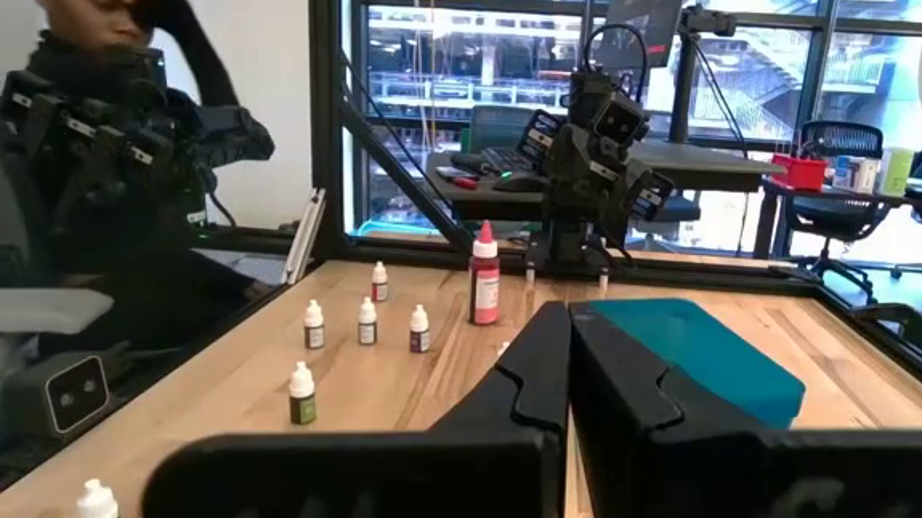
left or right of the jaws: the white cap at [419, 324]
left
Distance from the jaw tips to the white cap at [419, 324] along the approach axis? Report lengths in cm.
35.9
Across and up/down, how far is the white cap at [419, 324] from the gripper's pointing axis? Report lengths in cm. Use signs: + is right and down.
[-11.5, 21.4]
